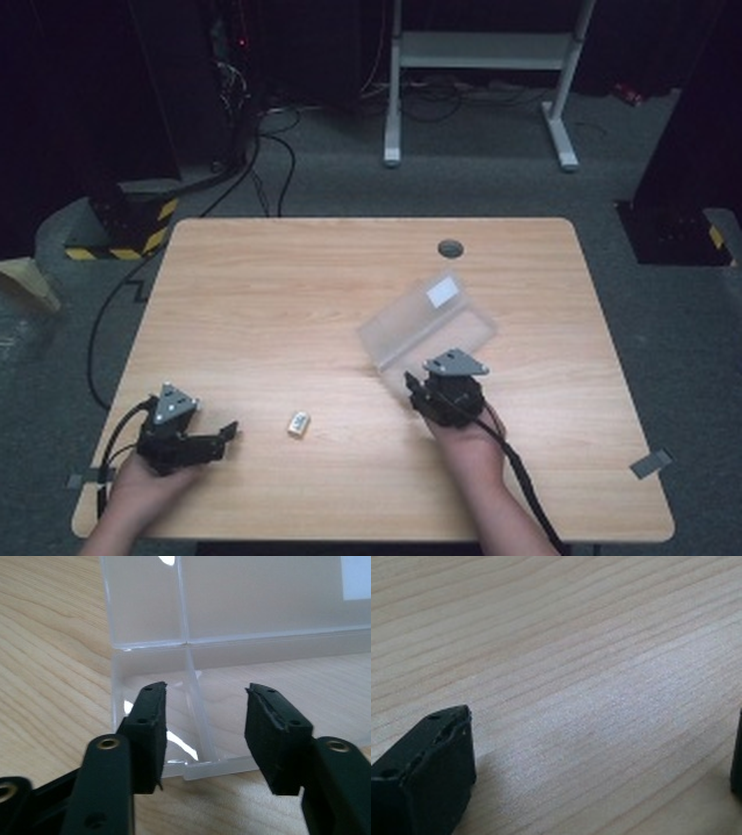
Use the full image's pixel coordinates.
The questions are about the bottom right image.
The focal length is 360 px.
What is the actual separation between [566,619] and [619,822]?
2.97 inches

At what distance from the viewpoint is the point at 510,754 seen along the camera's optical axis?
0.109m

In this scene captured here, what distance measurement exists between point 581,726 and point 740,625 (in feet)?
0.241

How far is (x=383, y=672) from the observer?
0.126m

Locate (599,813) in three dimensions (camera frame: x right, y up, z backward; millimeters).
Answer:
(12, -33, -99)

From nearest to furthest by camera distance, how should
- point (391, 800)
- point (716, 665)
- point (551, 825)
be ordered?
point (391, 800) < point (551, 825) < point (716, 665)

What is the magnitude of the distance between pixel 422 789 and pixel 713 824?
77 millimetres

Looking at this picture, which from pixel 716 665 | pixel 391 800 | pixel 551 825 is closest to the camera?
pixel 391 800

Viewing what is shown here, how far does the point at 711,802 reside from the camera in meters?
0.099

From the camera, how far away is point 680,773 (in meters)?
0.104

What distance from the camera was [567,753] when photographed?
109 mm

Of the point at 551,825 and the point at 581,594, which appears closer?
the point at 551,825

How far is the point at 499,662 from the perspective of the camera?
127 mm

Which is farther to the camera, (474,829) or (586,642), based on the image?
(586,642)

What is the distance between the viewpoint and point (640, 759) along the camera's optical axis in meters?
0.107

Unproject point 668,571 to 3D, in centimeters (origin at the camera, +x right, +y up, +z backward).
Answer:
(4.6, 5.1, -14.8)

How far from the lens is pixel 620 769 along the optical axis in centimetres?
10.5

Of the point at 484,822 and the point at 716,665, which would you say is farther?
the point at 716,665

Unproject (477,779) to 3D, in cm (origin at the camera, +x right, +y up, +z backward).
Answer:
(-2.3, -2.5, -10.5)

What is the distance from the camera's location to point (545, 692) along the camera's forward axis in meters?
0.120

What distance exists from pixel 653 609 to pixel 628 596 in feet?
0.037

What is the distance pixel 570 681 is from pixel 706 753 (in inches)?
1.93

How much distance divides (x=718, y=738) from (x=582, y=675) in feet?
0.157
